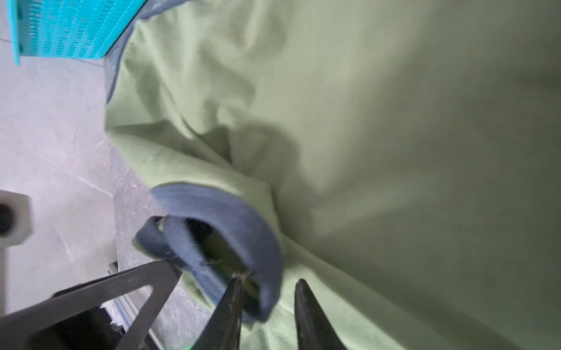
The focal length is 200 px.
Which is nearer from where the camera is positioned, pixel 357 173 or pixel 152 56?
pixel 357 173

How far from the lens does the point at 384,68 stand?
3.42 inches

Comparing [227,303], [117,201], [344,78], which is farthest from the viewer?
[117,201]

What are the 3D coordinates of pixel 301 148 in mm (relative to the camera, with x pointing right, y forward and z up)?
(18, 112, 14)

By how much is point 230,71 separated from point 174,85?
37 mm

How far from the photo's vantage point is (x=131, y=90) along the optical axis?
145mm

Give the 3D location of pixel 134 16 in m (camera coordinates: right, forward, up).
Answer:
(-0.173, 0.253, 0.191)

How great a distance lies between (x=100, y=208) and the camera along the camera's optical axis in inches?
18.10

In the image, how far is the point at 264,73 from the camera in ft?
0.382

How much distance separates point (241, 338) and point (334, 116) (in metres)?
0.157

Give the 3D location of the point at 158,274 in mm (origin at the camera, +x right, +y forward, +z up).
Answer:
(-67, 119, -57)

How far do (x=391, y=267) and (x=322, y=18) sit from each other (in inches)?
4.74

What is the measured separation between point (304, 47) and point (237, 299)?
11.8 centimetres

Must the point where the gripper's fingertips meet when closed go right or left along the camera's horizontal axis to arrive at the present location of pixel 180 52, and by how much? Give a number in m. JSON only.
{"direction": "left", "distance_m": 0.053}

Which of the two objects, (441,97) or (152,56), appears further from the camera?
(152,56)

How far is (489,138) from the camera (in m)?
0.071

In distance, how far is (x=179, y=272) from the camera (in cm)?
12.8

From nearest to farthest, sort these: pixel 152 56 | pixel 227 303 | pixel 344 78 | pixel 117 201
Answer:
pixel 227 303
pixel 344 78
pixel 152 56
pixel 117 201

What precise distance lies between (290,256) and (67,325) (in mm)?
120

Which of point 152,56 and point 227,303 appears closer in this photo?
point 227,303

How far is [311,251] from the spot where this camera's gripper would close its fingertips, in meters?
0.036

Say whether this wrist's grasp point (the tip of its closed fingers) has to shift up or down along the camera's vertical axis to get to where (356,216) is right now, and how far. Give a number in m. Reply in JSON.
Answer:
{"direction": "up", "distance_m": 0.030}

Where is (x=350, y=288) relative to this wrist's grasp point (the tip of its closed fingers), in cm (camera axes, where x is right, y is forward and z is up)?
(4.3, 0.7, -0.4)

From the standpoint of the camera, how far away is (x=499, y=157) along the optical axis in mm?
70

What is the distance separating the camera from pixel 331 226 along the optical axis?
0.364 feet

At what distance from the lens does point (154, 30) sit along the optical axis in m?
0.123
